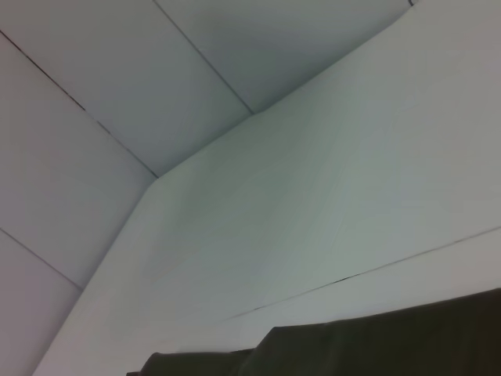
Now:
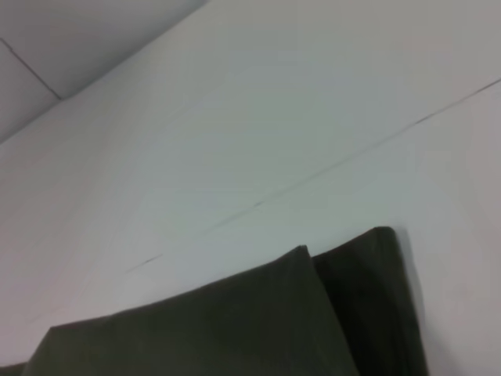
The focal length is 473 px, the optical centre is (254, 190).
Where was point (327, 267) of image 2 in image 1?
out of view
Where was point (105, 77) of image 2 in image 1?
[292, 93]
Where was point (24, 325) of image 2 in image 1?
[235, 319]
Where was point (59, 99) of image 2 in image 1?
[251, 113]
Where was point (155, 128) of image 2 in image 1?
[344, 150]
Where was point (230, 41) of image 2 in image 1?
[422, 63]
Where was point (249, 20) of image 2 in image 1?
[442, 40]
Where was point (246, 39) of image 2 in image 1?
[440, 61]
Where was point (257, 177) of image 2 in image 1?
[454, 212]
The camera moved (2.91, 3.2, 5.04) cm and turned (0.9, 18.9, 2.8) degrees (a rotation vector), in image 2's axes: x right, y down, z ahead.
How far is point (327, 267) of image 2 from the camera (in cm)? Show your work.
Match in image 1: out of view, so can't triangulate
Depth ≈ 29.4 cm
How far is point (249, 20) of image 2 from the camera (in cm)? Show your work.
Match in image 1: (442, 40)
Lens distortion: small
Without the rotation = (442, 40) rotated by (-0.9, -18.9, -2.8) degrees = (270, 53)
Parallax in y = 53 - 20 = 33 px
Pixels from centre = 53 - 190 = -137 px
Depth = (focal length * move down - pixels from centre * move ahead) / parallax = (473 * 3.2 - (-137) * 5.04) / 33 = (1513.6 - (-690.48)) / 33 = 2204.08 / 33 = 66.8 cm
